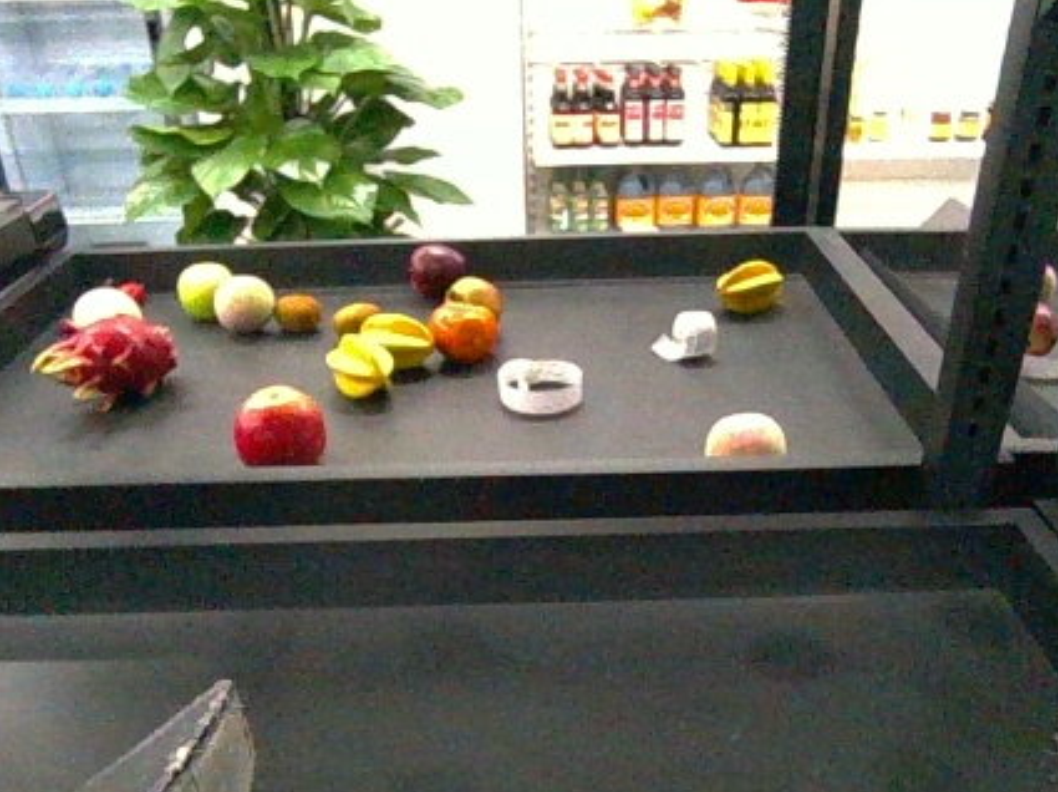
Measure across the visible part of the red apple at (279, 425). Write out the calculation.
True size ≈ 9.0 cm
Opposite edges: (235, 425), (324, 425)
Size in pixels = 324 - 235 = 89 px
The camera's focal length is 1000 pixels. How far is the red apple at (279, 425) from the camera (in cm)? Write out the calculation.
Distance from the camera = focal length · true size / size in pixels = 1000 · 9.0 / 89 = 101.1 cm
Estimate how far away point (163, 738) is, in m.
0.09
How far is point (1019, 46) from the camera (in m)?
0.67
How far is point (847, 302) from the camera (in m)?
1.32
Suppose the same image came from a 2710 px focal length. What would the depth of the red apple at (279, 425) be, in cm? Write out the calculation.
Distance from the camera = focal length · true size / size in pixels = 2710 · 9.0 / 89 = 274.0 cm
